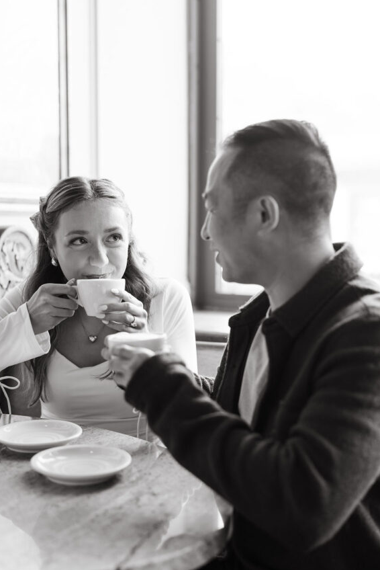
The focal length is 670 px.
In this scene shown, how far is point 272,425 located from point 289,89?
272cm

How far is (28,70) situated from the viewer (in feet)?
8.94

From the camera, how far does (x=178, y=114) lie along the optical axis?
3.66 metres

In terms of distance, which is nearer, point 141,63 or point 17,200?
point 17,200

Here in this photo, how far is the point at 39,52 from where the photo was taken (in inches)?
109

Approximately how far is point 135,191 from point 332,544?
2.48 metres

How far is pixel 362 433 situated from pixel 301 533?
169 millimetres

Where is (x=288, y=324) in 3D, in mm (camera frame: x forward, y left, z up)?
(1184, -174, -69)

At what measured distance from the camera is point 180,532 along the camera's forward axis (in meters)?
1.06

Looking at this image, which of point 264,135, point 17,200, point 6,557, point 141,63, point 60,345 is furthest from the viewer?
point 141,63

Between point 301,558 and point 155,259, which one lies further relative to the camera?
point 155,259

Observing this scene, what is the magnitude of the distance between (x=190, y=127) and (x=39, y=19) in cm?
118

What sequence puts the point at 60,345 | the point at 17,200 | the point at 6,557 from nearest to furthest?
the point at 6,557, the point at 60,345, the point at 17,200

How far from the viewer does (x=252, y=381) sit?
1456mm

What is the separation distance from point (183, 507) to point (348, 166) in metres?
2.60

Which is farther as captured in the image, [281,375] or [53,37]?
[53,37]

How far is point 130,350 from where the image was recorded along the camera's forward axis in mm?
1169

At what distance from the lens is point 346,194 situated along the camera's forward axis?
3433 mm

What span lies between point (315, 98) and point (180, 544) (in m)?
2.88

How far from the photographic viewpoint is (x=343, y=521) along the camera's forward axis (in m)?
0.98

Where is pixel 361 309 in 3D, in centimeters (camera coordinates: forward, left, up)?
(109, -28, -4)

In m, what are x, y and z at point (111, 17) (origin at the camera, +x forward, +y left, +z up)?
(3.16, 0.37, 1.25)

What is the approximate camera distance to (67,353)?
197cm
